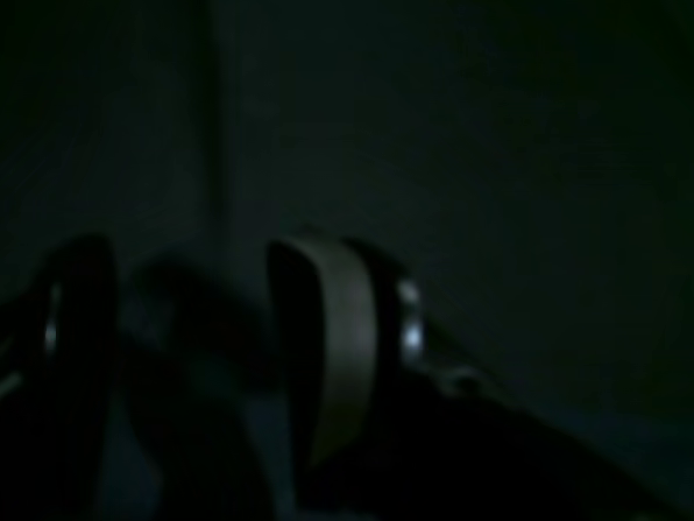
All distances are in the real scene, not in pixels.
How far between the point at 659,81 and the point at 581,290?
0.145 m

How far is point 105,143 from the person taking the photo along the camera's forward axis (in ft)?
0.734

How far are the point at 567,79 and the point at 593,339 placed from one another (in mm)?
140

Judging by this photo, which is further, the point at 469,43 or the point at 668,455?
the point at 469,43

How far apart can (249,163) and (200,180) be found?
0.021 m

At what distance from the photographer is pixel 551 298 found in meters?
0.235

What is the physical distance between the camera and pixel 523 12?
34.6cm

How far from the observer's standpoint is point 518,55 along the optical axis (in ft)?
1.054

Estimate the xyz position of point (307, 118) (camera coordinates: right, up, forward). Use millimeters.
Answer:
(-17, 56, 259)

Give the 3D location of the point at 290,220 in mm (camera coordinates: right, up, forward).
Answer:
(-21, 14, 224)

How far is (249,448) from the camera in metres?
0.161

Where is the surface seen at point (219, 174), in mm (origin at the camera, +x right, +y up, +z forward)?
(-47, 31, 229)

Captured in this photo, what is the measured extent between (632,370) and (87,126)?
0.205m

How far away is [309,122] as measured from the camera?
0.258m

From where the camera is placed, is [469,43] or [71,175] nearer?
[71,175]

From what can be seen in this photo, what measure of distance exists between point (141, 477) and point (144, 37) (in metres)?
0.191

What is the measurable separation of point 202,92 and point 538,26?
0.576 ft

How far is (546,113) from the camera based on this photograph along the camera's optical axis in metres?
0.300

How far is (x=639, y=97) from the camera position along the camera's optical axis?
1.062 ft

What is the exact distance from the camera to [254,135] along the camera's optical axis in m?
0.246

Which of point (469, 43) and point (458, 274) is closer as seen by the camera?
point (458, 274)
